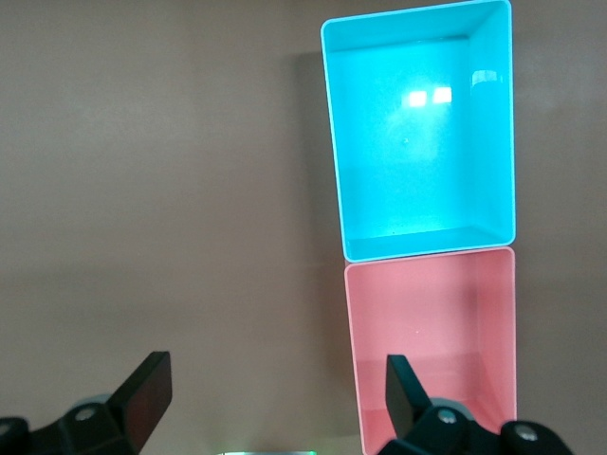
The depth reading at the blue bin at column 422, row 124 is 581 millimeters.
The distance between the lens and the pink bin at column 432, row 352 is 647 millimeters.
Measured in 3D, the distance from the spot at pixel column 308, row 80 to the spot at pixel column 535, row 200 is 416 millimeters.
